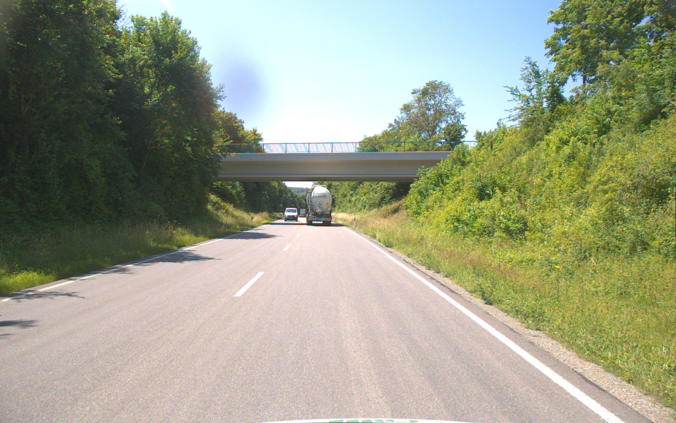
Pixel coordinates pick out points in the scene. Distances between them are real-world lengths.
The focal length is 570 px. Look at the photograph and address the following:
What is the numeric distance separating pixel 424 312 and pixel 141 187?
28791 millimetres

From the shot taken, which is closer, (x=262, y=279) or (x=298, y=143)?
(x=262, y=279)

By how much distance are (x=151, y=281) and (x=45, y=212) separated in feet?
36.3

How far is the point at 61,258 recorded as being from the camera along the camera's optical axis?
1511cm

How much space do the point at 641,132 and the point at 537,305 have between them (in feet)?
68.8

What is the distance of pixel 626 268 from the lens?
493 inches

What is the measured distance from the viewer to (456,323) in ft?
25.7

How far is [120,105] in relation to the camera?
31836mm

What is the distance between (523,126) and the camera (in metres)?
42.9

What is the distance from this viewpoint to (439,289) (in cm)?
1105

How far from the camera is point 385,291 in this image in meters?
10.9

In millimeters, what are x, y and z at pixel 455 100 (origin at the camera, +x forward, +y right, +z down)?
(78398, 15495, -14118)

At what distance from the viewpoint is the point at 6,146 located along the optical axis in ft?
65.3

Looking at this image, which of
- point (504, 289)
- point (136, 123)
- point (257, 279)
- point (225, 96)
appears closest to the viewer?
point (504, 289)

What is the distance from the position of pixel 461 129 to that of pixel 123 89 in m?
55.7

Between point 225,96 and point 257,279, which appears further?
point 225,96

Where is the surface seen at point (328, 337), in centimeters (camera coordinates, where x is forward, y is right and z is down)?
(689, -18, 149)

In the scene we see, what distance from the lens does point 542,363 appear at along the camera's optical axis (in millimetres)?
5757

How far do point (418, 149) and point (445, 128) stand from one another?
4.74 m

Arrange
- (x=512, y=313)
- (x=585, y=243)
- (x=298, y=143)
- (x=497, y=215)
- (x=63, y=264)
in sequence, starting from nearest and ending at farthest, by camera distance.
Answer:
(x=512, y=313) → (x=63, y=264) → (x=585, y=243) → (x=497, y=215) → (x=298, y=143)

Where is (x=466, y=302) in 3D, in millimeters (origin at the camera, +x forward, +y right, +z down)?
(9666, 2096, 1526)

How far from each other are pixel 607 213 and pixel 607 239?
1.48 meters

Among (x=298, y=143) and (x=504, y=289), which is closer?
(x=504, y=289)
